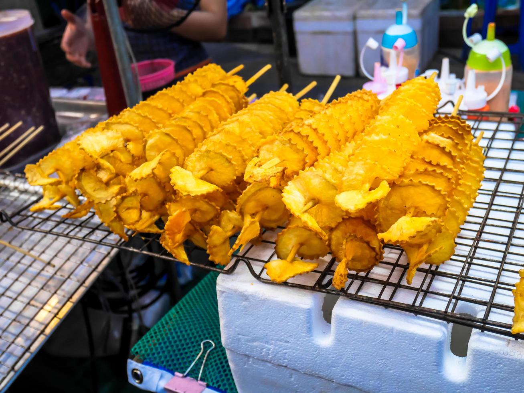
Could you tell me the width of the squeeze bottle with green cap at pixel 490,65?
7.2 cm.
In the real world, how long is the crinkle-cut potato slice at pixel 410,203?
6.5 cm.
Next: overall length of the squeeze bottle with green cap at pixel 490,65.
16.1 cm.
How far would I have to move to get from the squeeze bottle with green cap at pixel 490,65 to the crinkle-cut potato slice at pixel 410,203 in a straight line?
46.7 cm.
